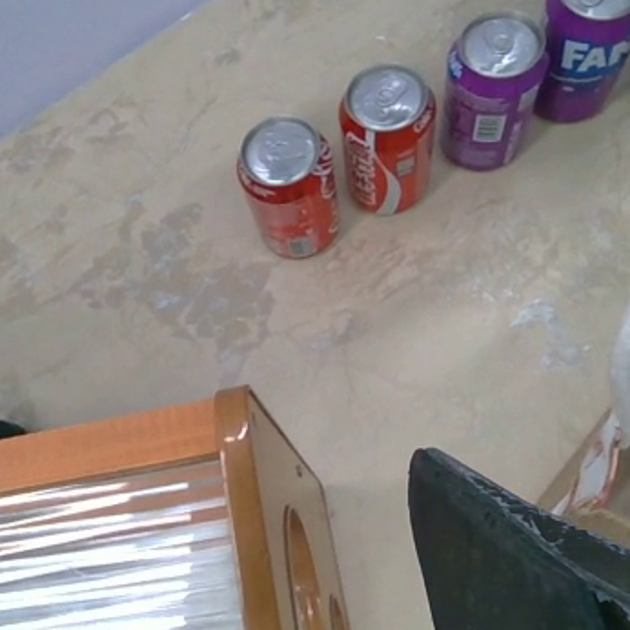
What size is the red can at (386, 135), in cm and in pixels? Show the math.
Real size ≈ 11.3 cm
Edge pixels: (386, 64), (386, 213)
Size in the image = 213 - 64 = 149 px
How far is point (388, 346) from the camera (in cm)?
53.3
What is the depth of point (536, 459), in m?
0.489
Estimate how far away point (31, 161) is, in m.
0.653
